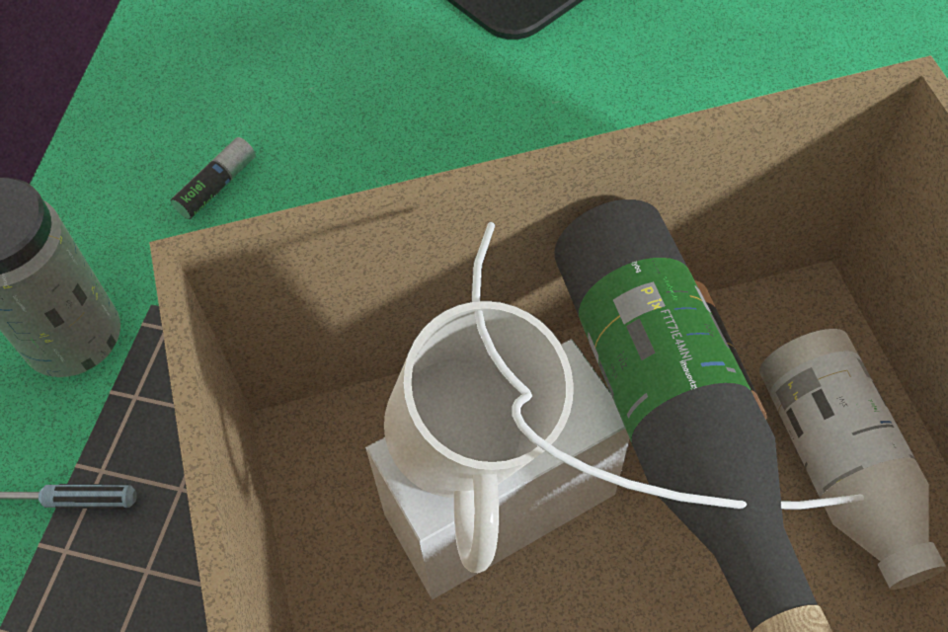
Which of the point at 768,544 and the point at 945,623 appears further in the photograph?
the point at 945,623

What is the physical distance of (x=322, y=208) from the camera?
0.491 metres

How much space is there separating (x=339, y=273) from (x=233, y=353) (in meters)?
0.082

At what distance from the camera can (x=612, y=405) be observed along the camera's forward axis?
20.18 inches

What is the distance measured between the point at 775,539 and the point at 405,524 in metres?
0.174

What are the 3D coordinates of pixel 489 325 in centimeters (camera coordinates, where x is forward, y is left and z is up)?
(44.5, -0.7, -0.4)

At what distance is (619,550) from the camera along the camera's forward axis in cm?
57.4

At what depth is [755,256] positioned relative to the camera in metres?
0.635

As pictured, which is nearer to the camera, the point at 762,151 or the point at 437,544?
the point at 437,544

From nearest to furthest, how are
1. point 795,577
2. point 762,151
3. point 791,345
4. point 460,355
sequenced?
1. point 795,577
2. point 460,355
3. point 762,151
4. point 791,345

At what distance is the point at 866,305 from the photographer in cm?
63.9

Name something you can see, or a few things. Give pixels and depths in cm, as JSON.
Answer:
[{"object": "screwdriver", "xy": [78, 496], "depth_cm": 58.7}]

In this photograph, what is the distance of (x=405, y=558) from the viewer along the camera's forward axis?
0.574 meters

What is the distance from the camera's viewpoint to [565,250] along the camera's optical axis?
530 mm

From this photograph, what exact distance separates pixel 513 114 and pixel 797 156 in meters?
0.244

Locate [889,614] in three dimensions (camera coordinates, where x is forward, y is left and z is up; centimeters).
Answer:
(55.2, -22.1, -15.9)

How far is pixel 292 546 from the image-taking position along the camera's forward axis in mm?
579

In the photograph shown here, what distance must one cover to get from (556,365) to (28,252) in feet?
0.970
